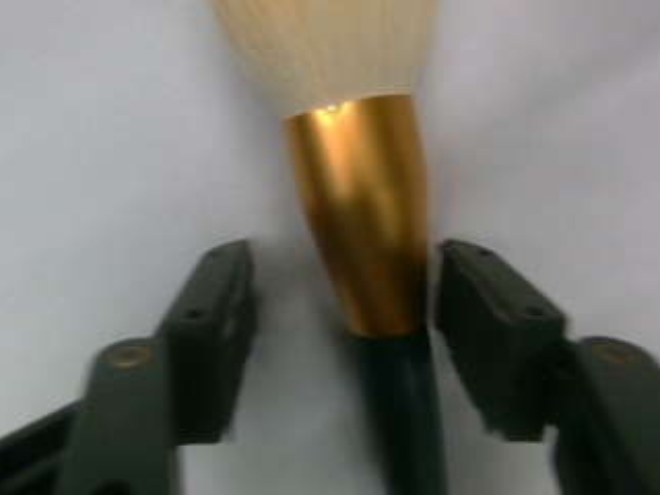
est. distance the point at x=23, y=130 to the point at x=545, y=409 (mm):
120
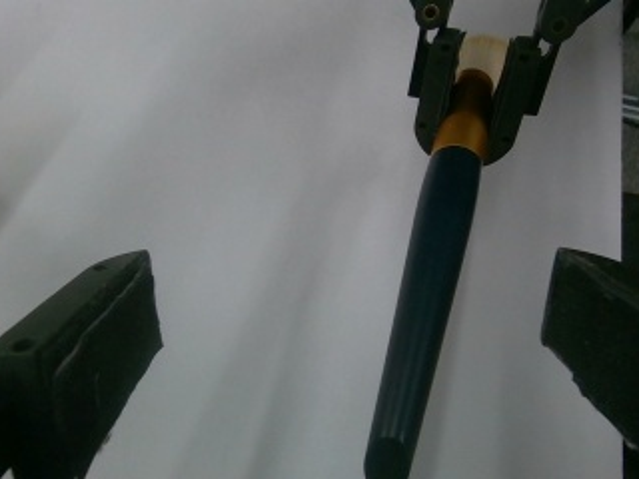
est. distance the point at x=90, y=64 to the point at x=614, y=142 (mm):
318
